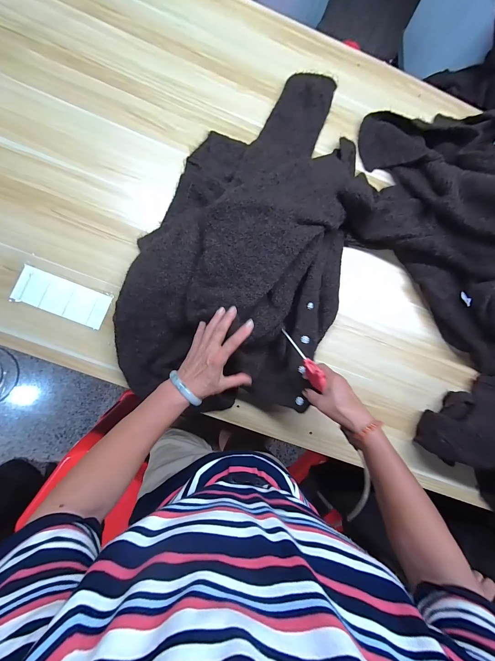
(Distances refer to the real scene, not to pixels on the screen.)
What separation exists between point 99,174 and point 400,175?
0.709 m

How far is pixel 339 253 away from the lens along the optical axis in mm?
598

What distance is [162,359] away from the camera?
53.9 centimetres

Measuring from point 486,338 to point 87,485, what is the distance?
784mm

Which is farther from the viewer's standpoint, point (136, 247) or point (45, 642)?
point (136, 247)

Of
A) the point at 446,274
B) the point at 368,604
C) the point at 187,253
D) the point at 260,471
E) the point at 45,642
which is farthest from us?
the point at 446,274

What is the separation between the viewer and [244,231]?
51.3 centimetres

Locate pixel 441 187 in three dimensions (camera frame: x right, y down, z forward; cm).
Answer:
(42.0, -30.8, 55.5)

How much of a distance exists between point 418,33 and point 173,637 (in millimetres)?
1962

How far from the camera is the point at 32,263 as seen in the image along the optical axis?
553 mm

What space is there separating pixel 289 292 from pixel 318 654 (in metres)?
0.469

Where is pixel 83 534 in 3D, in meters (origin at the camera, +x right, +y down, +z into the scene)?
(-0.169, 0.211, 0.266)

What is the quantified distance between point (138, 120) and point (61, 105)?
16.1cm

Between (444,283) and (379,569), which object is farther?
(444,283)

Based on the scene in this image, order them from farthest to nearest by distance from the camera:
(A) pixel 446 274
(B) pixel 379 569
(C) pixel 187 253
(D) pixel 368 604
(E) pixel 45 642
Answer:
1. (A) pixel 446 274
2. (C) pixel 187 253
3. (B) pixel 379 569
4. (D) pixel 368 604
5. (E) pixel 45 642

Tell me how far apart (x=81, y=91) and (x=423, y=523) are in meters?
1.023

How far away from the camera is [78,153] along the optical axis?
0.578 meters

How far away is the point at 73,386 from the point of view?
1172 mm

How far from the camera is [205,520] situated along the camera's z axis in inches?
10.12

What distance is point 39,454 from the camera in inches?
44.39

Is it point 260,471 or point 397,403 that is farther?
point 397,403

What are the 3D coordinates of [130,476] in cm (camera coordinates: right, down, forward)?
(-15.8, 19.7, 34.7)

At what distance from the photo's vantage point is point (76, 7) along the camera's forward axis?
0.600m
